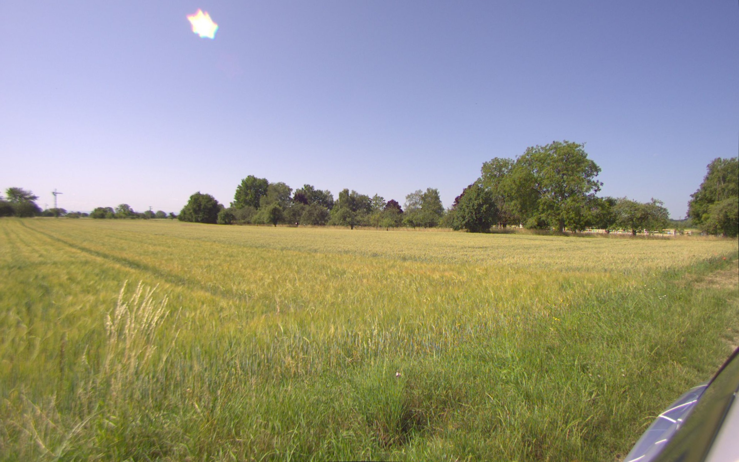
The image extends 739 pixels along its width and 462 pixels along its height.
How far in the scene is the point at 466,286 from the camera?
28.1 ft

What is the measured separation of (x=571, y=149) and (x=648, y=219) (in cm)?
1507

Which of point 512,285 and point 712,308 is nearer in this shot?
point 712,308

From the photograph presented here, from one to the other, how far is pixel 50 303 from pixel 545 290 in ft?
30.3

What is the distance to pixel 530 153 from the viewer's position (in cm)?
6349

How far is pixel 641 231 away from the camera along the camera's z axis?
2035 inches

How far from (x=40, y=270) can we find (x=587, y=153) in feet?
221

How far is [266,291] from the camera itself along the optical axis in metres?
9.13

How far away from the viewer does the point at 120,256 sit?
768 inches

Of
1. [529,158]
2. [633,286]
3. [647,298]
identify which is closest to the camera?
[647,298]

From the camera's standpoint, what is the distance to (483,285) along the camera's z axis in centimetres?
825

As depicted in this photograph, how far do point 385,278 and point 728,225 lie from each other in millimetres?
59691

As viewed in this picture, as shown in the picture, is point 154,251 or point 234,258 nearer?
point 234,258

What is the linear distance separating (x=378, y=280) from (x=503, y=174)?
236 ft

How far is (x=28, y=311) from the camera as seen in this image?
606 centimetres

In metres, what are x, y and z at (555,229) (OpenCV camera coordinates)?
(28.00, 0.43, 55.88)

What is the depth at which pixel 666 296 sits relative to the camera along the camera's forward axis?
737cm

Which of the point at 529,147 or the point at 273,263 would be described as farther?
the point at 529,147

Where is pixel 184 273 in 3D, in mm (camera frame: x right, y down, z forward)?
(-6395, 1597, 13552)

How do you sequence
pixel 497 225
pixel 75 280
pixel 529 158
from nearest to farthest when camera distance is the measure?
pixel 75 280 < pixel 529 158 < pixel 497 225

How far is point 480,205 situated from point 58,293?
5939 centimetres

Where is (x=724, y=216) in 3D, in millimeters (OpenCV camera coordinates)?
(44595, -1169, 47324)

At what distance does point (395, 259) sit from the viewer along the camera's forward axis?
1668cm
